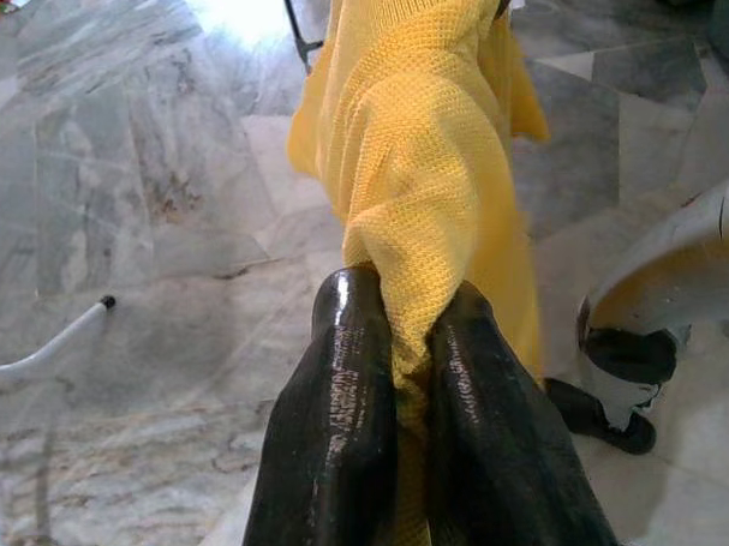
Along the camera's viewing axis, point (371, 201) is 9.1 cm out.
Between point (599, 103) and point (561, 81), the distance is 11.6 cm.
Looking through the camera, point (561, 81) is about 116.6 cm away.
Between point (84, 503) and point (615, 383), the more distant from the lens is point (84, 503).
